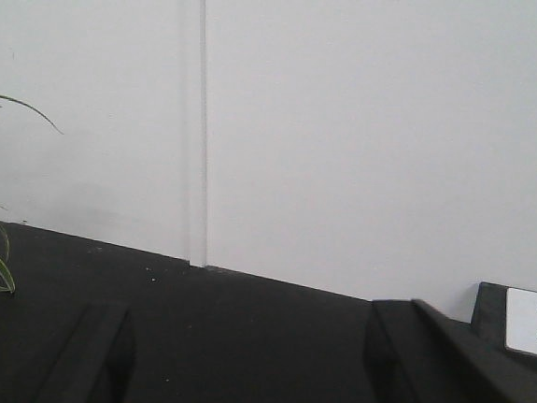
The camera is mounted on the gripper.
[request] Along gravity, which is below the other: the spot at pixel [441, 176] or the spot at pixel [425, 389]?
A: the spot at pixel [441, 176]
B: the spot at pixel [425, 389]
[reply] A
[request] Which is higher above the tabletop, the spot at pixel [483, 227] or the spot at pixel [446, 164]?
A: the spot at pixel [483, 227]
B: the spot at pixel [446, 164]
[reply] B
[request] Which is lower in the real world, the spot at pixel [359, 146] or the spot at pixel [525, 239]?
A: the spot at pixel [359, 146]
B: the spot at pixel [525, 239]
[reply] B
